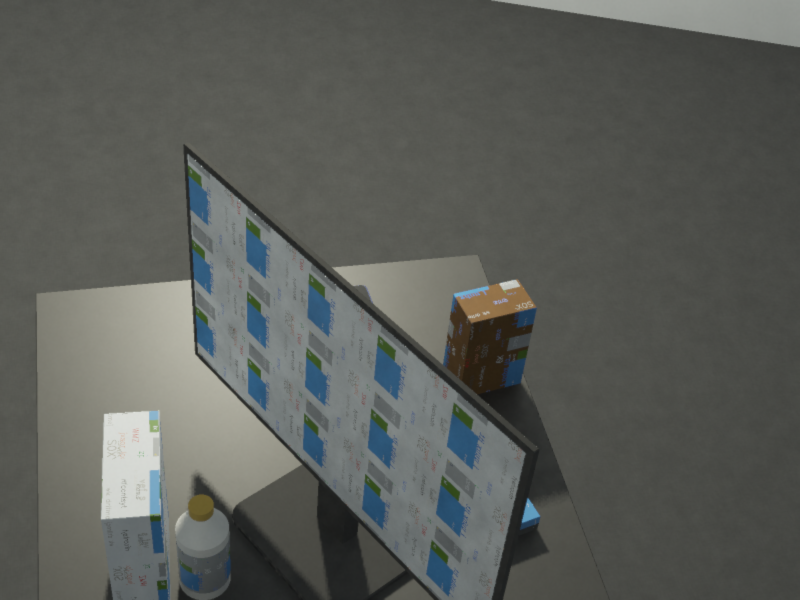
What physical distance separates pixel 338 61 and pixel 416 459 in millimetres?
2605

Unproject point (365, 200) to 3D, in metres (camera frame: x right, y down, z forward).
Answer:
(-0.092, -0.266, 3.304)

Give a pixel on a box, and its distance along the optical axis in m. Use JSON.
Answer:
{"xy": [135, 507], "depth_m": 1.373}

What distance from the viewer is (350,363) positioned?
1362mm

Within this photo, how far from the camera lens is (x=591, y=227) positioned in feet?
10.810

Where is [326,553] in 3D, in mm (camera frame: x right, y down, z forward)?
(-95, 328, 1599)

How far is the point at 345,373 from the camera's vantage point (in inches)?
54.37

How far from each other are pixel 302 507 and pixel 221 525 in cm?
18.3

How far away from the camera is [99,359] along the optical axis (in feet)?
5.986

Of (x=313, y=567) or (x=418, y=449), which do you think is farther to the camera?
(x=313, y=567)

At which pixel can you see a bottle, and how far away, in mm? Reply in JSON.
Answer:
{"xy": [203, 549], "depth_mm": 1473}

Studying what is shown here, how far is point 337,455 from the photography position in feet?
4.878

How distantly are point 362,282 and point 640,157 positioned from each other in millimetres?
1763

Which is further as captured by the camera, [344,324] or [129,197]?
[129,197]

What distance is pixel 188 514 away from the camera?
1.477m

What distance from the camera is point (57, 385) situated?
178.2cm

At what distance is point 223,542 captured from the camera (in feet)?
4.881

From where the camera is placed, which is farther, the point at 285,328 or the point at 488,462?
the point at 285,328

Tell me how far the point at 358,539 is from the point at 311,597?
10.7 centimetres
